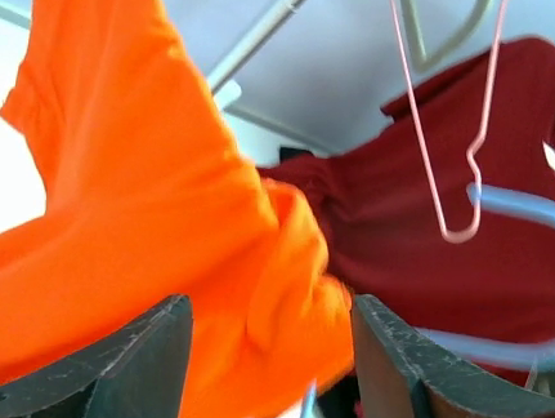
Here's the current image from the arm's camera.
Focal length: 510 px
What's the length of the vector from point x=546, y=75 to point x=40, y=189?
Options: 559 millimetres | 388 millimetres
559 millimetres

What's the length of the vector from point x=363, y=112 to point x=389, y=212?
Options: 533 millimetres | 277 millimetres | 1024 millimetres | 1967 millimetres
277 millimetres

What's the length of the vector from point x=434, y=350 to point x=403, y=125?
Options: 651 millimetres | 436 millimetres | 973 millimetres | 292 millimetres
651 millimetres

For this image, determine the depth of point x=434, y=350.
Options: 48 millimetres | 95 millimetres
95 millimetres

Please report the distance between the lens and point x=506, y=350.
Options: 440 millimetres | 828 millimetres
440 millimetres

